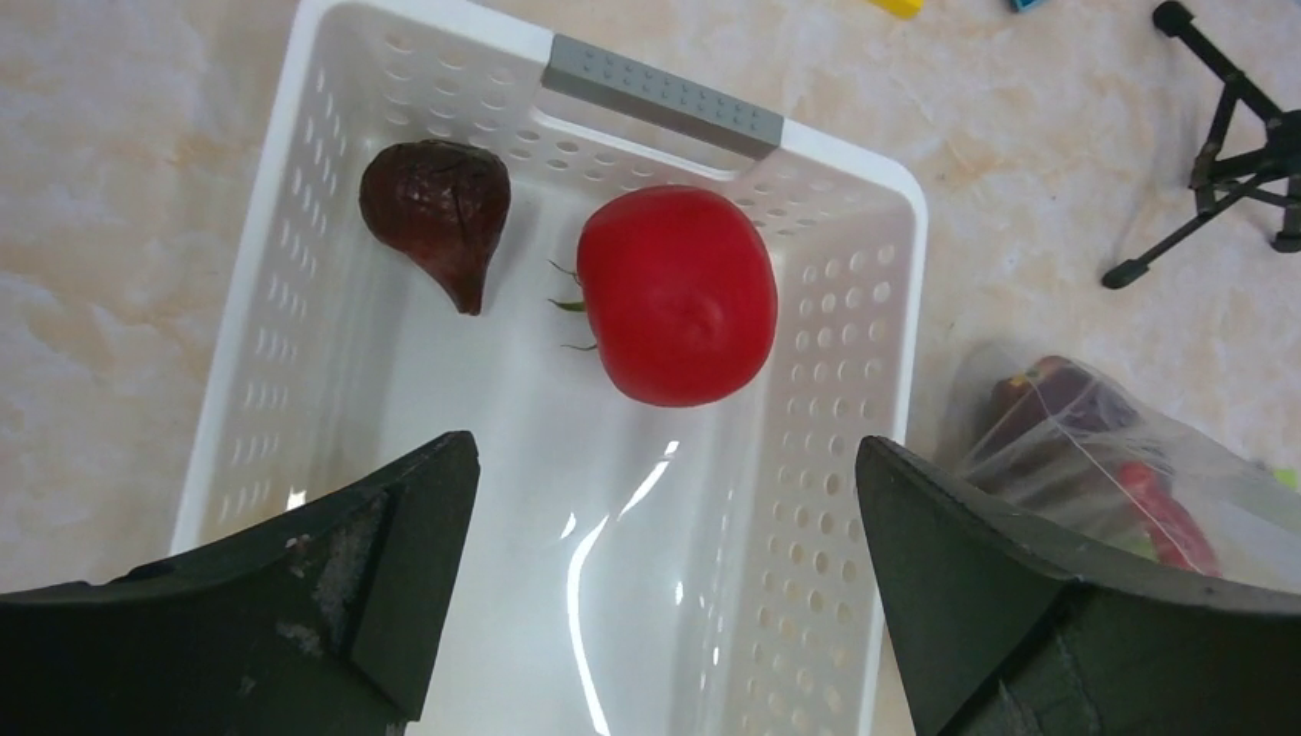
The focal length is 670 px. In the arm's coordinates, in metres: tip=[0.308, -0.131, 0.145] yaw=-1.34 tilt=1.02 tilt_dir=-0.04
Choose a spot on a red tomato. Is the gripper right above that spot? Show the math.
Red tomato: pixel (675, 292)
Going straight down, the gripper lands at: (536, 444)
Error right in the image ~ 0.028 m
Error up in the image ~ 0.050 m
Image right, in the arm's axes = (cos(yaw), sin(yaw)) = (cos(-1.34), sin(-1.34)) = (0.229, -0.973)
Image up, in the arm's axes = (-sin(yaw), cos(yaw)) = (0.973, 0.229)
Move = error right * image right + error up * image up = 0.028 * (0.229, -0.973) + 0.050 * (0.973, 0.229) = (0.055, -0.016) m
Goal = tip + move = (0.308, -0.131) + (0.055, -0.016) = (0.363, -0.147) m
Length of the move = sqrt(0.055**2 + (-0.016)**2) = 0.057 m
Lined up (within 0.02 m)? 0.057 >= 0.02, so no
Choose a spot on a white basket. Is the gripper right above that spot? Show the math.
White basket: pixel (829, 353)
Going straight down, the gripper lands at: (536, 444)
Error right in the image ~ 0.109 m
Error up in the image ~ 0.037 m
Image right, in the arm's axes = (cos(yaw), sin(yaw)) = (cos(-1.34), sin(-1.34)) = (0.229, -0.973)
Image up, in the arm's axes = (-sin(yaw), cos(yaw)) = (0.973, 0.229)
Move = error right * image right + error up * image up = 0.109 * (0.229, -0.973) + 0.037 * (0.973, 0.229) = (0.061, -0.098) m
Goal = tip + move = (0.308, -0.131) + (0.061, -0.098) = (0.369, -0.229) m
Length of the move = sqrt(0.061**2 + (-0.098)**2) = 0.115 m
Lined up (within 0.02 m)? 0.115 >= 0.02, so no
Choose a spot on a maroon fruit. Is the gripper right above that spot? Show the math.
Maroon fruit: pixel (438, 215)
Going straight down, the gripper lands at: (536, 444)
Error right in the image ~ -0.044 m
Error up in the image ~ 0.075 m
Image right, in the arm's axes = (cos(yaw), sin(yaw)) = (cos(-1.34), sin(-1.34)) = (0.229, -0.973)
Image up, in the arm's axes = (-sin(yaw), cos(yaw)) = (0.973, 0.229)
Move = error right * image right + error up * image up = -0.044 * (0.229, -0.973) + 0.075 * (0.973, 0.229) = (0.063, 0.060) m
Goal = tip + move = (0.308, -0.131) + (0.063, 0.060) = (0.371, -0.071) m
Length of the move = sqrt(0.063**2 + 0.060**2) = 0.087 m
Lined up (within 0.02 m)? 0.087 >= 0.02, so no
